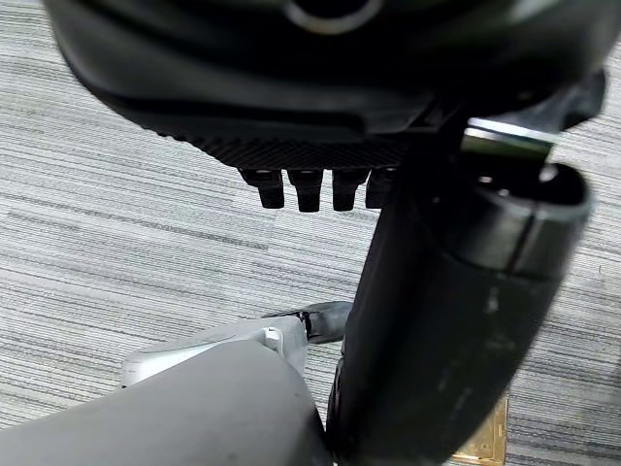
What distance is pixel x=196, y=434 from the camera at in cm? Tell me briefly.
Close to 7.3 cm.

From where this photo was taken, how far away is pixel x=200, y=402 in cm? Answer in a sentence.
Pixel x=200, y=402 sits about 9.0 cm away.

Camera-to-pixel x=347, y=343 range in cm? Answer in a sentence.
The depth is 7.1 cm.

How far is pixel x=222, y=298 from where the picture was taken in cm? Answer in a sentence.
The depth is 54.7 cm.

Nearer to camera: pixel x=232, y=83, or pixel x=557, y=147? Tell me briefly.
pixel x=232, y=83

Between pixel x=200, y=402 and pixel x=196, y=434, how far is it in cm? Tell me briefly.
About 1.9 cm apart.

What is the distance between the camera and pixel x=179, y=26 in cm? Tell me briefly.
About 4.1 cm.

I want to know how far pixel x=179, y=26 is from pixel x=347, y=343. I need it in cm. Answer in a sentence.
The distance is about 6.7 cm.

